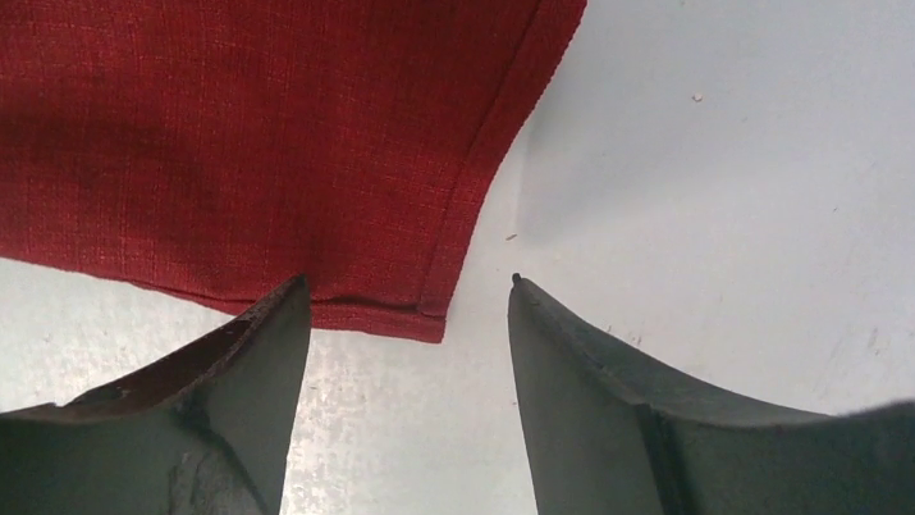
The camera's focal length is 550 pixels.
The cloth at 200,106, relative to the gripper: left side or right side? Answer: left
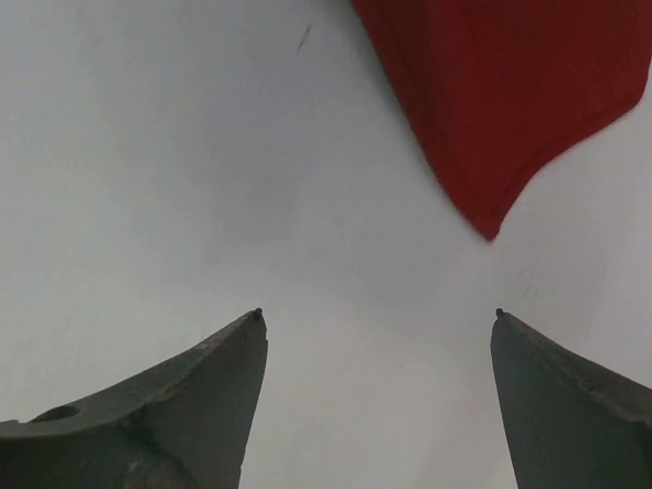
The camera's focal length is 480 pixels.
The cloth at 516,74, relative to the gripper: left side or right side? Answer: right
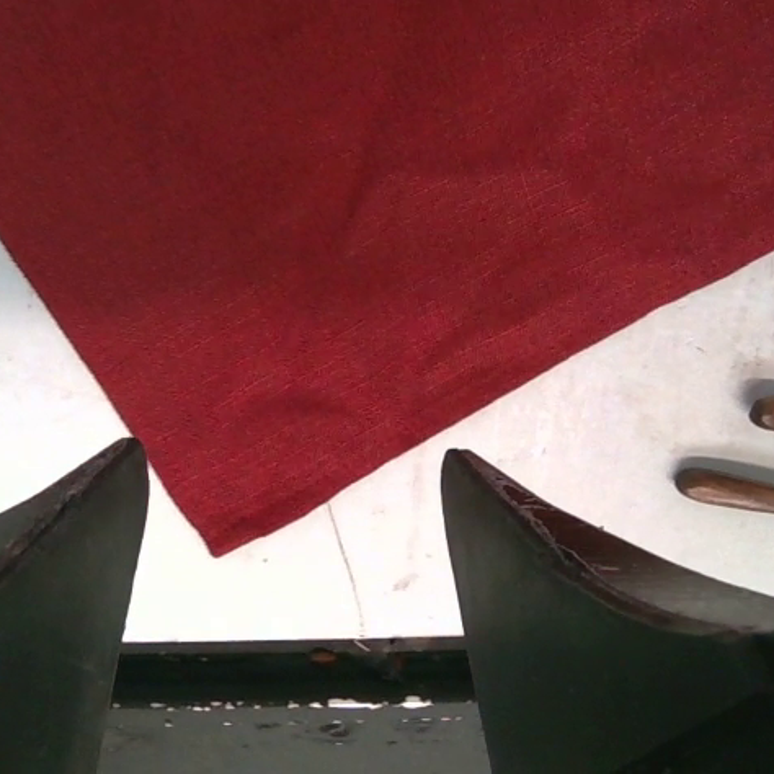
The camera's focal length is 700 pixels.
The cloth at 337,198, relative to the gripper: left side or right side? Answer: right
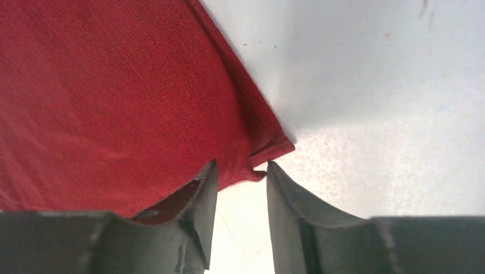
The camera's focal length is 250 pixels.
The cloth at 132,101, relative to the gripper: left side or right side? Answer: left
